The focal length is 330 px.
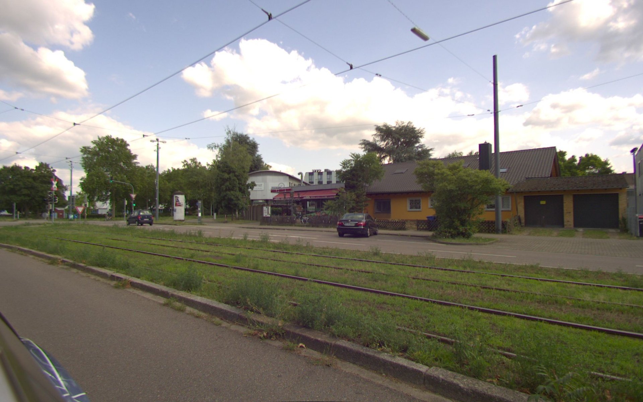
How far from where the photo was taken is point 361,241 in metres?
17.4

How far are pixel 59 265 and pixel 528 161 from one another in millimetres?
34781

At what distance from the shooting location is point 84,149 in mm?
72696

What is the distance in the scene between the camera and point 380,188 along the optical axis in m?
35.8

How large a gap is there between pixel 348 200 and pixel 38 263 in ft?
77.3

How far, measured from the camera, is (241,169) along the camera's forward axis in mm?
45060

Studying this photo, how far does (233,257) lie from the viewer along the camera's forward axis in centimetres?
1038

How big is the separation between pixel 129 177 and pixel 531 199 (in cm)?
7767

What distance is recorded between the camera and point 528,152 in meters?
33.6

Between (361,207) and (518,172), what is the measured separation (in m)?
14.0

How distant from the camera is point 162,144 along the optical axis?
4499 cm

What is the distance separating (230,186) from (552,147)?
35617mm

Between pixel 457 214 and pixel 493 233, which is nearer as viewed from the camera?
pixel 457 214

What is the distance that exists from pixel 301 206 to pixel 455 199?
882 inches

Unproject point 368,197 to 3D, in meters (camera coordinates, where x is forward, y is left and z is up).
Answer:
(36.31, -5.66, 0.22)

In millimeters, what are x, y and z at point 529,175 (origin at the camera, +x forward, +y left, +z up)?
(27996, -17881, 1998)

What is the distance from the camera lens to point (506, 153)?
35067 millimetres

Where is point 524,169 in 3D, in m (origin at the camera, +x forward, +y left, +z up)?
(29.57, -18.40, 2.62)

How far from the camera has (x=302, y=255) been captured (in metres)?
10.8

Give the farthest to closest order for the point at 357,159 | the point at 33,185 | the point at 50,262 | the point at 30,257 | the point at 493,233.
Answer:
the point at 33,185
the point at 357,159
the point at 493,233
the point at 30,257
the point at 50,262

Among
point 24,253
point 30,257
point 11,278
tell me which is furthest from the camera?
point 24,253

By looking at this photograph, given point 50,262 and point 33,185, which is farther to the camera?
point 33,185
